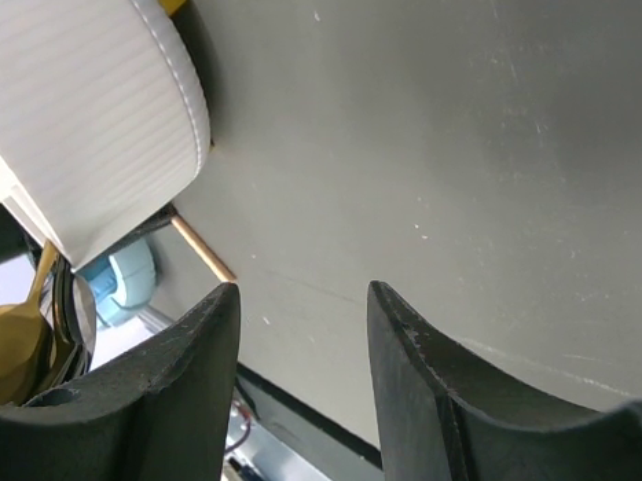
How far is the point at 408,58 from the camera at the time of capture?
154mm

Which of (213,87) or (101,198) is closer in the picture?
(101,198)

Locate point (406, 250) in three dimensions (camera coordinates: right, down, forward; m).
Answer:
(0.035, 0.004, 0.220)

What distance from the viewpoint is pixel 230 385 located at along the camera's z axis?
0.427 feet

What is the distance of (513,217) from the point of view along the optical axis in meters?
0.166

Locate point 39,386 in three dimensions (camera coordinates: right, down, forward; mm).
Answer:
(-101, 52, 193)

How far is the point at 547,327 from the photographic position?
7.39 inches

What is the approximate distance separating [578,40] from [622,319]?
87mm

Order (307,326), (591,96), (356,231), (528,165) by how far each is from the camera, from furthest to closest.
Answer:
(307,326) → (356,231) → (528,165) → (591,96)

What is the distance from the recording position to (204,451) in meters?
0.099

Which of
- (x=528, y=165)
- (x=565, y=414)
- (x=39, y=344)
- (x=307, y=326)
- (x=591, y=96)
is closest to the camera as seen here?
(x=565, y=414)

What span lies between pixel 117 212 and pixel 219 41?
82mm

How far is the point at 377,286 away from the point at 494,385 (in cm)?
6.2

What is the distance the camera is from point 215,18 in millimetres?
209

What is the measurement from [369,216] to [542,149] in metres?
0.091

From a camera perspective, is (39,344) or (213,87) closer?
(39,344)

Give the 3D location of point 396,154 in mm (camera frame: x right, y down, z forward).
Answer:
(26, -30, 186)

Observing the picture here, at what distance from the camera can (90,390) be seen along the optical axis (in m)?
0.075

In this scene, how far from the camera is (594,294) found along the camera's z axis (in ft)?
0.533

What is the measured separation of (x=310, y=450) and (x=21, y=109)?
0.523 m

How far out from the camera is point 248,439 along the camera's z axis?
891 mm

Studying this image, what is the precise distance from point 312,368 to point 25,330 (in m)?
0.254

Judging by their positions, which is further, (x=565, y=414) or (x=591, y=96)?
(x=591, y=96)
